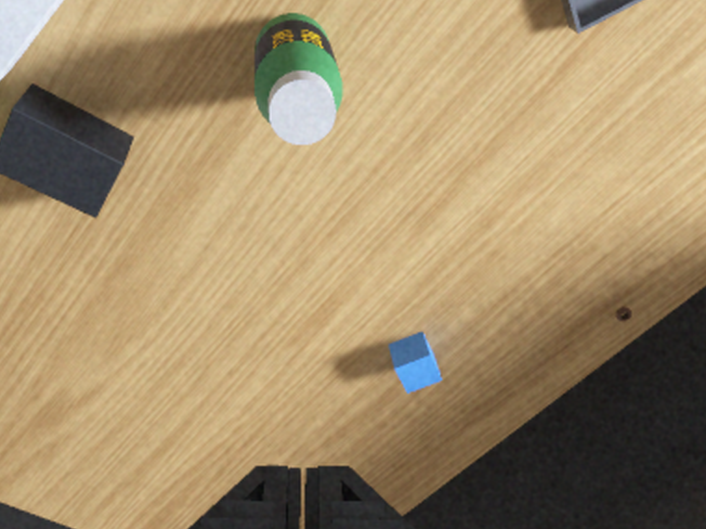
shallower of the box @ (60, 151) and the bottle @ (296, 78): The bottle.
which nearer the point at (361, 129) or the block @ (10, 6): The block @ (10, 6).
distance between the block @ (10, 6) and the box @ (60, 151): 7.2 centimeters.
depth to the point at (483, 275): 48.1 centimeters.
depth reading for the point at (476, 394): 54.6 centimeters.
